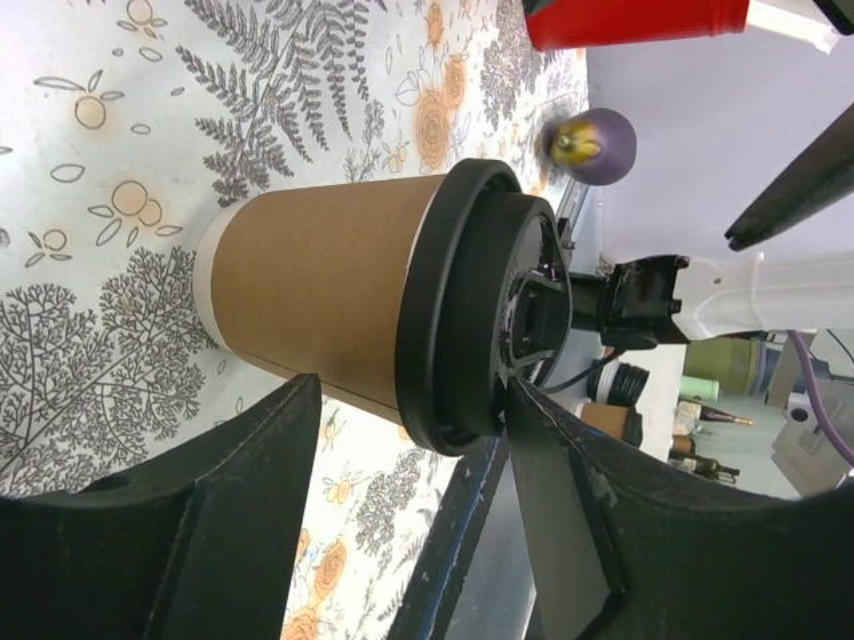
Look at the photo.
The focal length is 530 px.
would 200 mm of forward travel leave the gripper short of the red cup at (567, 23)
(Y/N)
Y.
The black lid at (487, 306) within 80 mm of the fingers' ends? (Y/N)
Y.
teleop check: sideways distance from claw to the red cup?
117 mm right.
